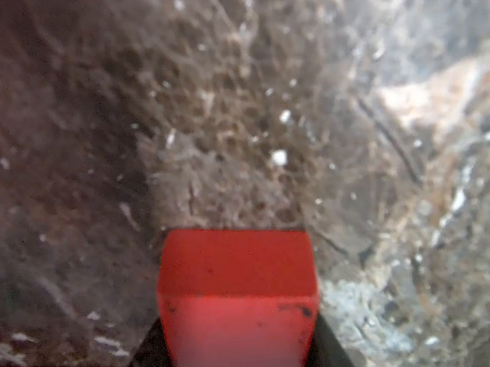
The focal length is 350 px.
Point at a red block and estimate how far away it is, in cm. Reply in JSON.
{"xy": [237, 279], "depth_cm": 6.6}
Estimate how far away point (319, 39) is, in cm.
5.2
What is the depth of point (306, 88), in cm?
5.7
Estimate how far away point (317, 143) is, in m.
0.063
